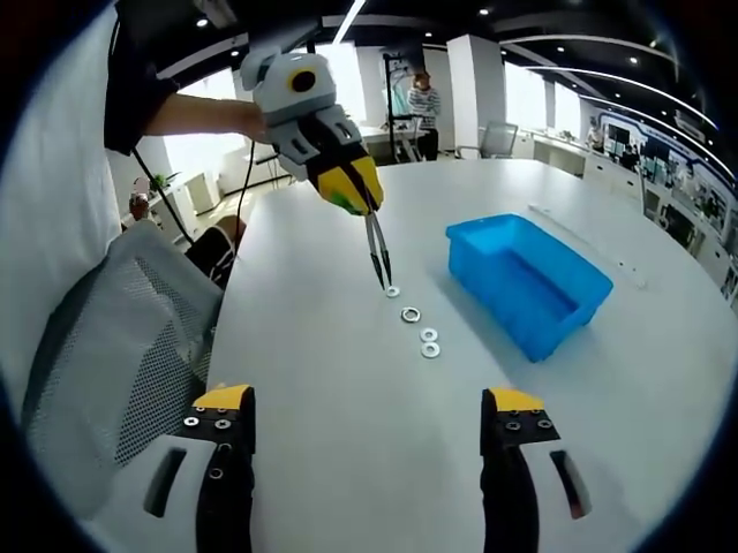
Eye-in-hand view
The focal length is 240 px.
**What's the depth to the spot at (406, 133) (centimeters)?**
194.5 cm

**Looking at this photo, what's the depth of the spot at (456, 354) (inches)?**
7.5 in

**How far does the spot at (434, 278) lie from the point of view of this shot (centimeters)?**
27.1 cm

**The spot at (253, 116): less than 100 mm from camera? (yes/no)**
No

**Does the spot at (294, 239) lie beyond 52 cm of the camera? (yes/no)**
No

